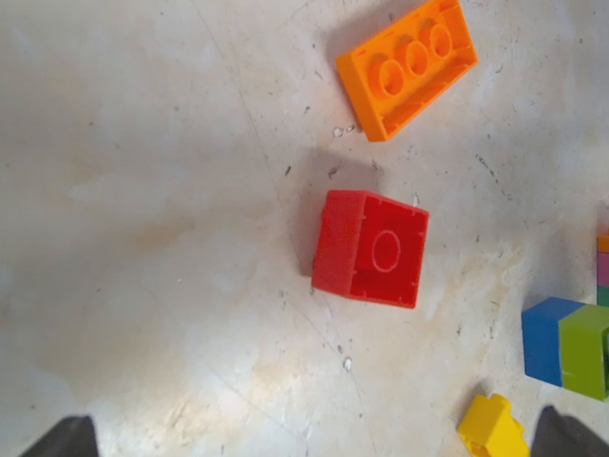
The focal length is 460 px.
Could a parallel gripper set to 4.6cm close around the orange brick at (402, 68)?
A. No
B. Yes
B. Yes

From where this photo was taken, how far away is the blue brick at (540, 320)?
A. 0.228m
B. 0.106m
A. 0.228m

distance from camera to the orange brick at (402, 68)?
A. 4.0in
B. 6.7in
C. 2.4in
B. 6.7in

